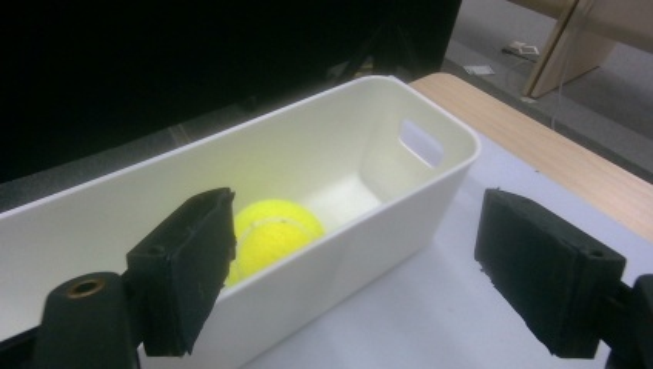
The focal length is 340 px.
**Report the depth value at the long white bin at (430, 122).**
21.9 centimetres

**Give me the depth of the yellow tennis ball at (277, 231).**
18.7 centimetres

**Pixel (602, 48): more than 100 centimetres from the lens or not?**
Yes

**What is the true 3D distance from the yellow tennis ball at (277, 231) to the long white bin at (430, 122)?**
12.1 centimetres

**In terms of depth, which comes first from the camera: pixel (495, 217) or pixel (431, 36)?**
Pixel (495, 217)

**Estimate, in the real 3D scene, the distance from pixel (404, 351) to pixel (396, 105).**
16.2 centimetres

